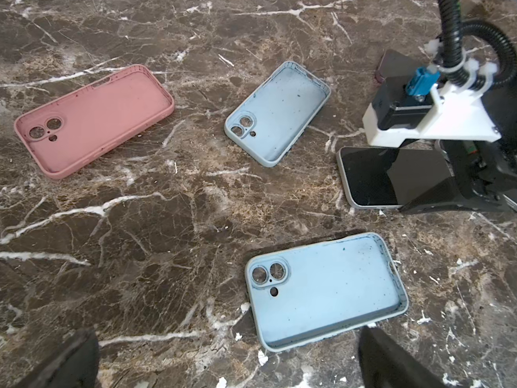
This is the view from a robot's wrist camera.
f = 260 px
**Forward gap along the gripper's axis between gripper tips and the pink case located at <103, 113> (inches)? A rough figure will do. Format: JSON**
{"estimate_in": 9}

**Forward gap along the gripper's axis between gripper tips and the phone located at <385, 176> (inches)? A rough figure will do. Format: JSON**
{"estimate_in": 9}

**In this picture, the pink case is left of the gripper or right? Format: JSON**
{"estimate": "left"}

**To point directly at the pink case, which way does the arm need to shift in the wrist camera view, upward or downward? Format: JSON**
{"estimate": "up"}

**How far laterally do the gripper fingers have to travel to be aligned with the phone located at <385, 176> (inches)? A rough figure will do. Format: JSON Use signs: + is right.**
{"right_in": 7}

